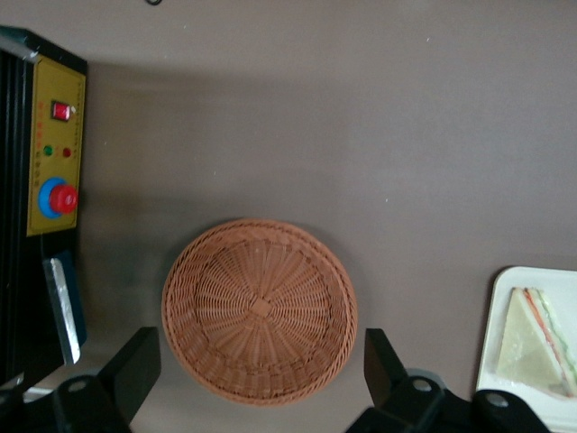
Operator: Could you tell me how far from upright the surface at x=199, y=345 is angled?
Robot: 39 deg.
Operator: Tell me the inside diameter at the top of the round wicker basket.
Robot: 27.0 cm.
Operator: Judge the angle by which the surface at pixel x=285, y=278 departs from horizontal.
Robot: 1 deg.
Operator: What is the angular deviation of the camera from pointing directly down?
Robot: 9 deg.
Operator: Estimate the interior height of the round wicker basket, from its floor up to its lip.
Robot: 4.2 cm.
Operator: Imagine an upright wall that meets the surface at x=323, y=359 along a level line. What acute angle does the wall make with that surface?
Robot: 36 deg.
